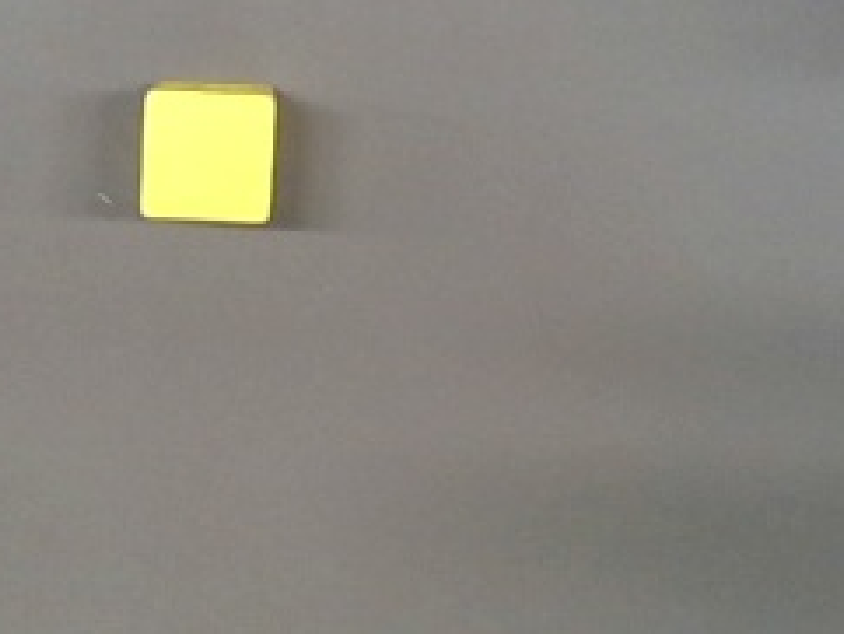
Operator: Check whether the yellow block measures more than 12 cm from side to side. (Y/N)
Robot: N
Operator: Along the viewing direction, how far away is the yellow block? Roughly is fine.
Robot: 51 cm
